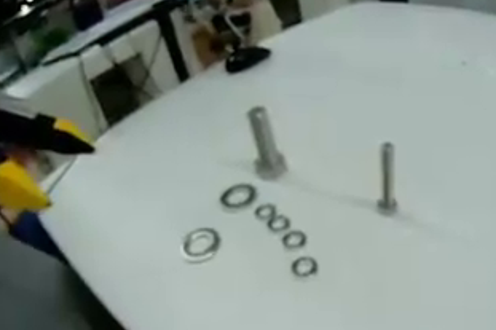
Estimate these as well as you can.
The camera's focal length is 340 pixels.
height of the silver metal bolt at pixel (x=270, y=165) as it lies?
Its top is 2.6 inches up.
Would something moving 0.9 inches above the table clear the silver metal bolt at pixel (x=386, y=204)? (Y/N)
N
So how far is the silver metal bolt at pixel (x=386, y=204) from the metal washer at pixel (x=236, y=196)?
Somewhere around 5.5 inches.
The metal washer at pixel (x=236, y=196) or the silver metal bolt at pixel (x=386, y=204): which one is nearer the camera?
Looks like the silver metal bolt.
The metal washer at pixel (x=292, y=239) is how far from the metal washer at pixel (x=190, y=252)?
roughly 3.4 inches
